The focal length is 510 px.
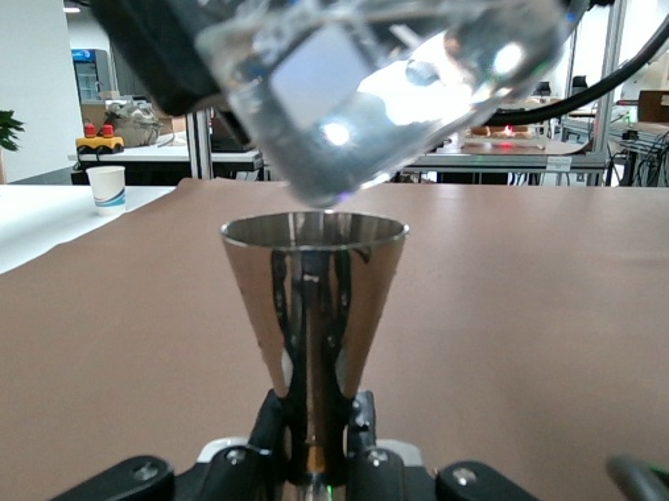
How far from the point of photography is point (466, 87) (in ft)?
0.45

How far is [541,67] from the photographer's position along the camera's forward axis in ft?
0.45

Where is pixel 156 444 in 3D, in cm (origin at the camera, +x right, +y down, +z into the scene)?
(-11.4, 12.5, 33.2)

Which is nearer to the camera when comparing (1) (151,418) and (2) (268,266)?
(2) (268,266)

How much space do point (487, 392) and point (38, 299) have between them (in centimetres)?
47.7

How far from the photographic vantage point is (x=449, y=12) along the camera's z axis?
0.13 metres

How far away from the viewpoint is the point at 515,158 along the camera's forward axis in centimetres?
175.8

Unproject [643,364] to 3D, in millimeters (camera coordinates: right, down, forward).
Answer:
(254, 94, 411)

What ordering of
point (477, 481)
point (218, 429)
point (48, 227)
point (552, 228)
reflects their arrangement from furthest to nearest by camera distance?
point (48, 227), point (552, 228), point (218, 429), point (477, 481)

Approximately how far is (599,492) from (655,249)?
0.54 m

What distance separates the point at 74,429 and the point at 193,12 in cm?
30.7

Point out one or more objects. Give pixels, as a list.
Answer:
- glass cup (360,42)

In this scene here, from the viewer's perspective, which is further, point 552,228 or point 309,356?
point 552,228

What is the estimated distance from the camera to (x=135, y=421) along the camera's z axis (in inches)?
13.99

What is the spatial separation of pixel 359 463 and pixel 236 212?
33.57 inches

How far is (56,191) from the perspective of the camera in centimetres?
119.8

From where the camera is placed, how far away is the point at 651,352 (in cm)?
43.0

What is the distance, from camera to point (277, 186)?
1.18 metres
